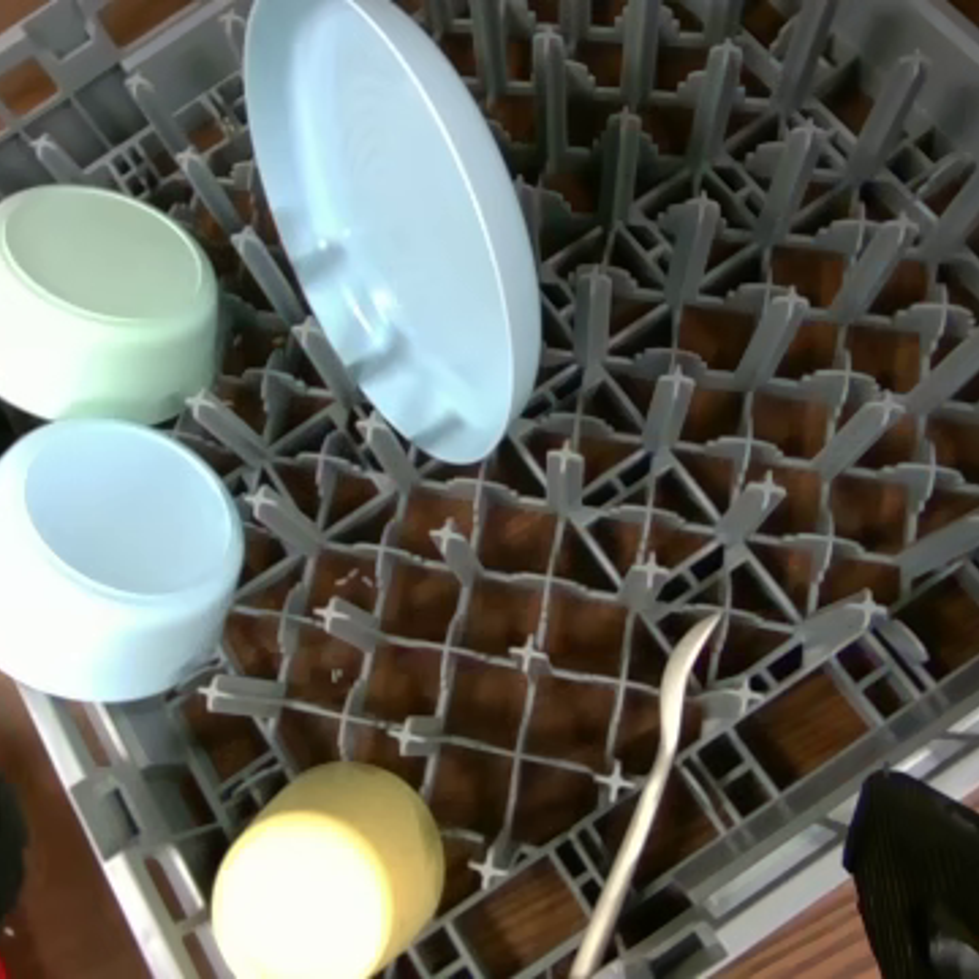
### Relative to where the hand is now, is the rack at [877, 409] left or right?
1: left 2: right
2

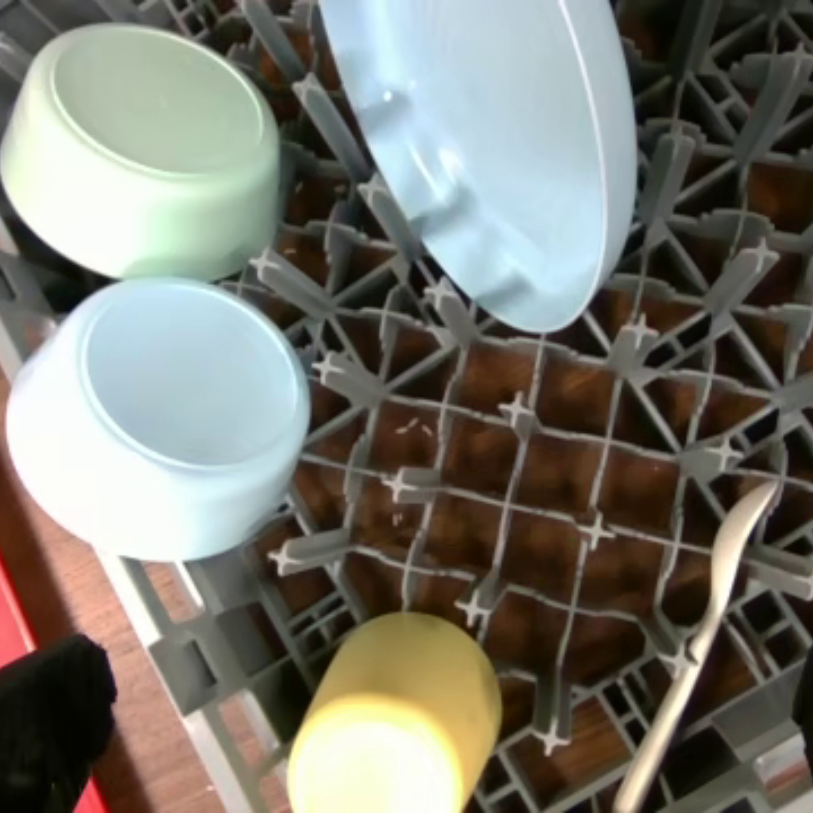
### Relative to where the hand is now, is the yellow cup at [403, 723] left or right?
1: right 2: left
2

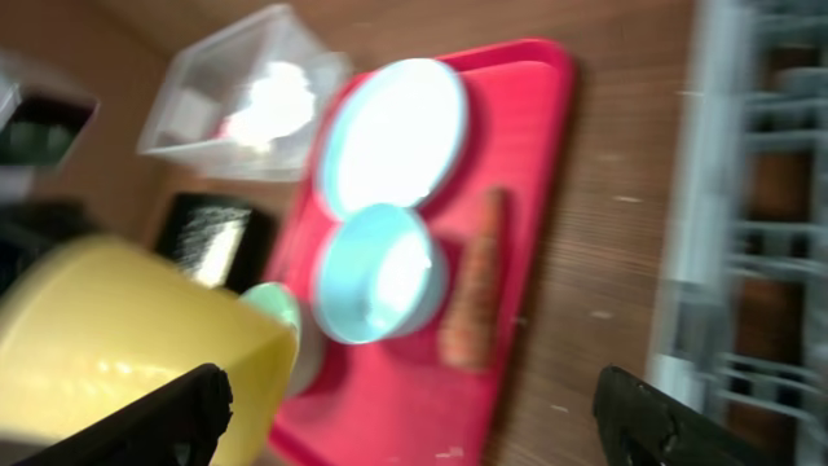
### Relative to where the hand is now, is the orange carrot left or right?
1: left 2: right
2

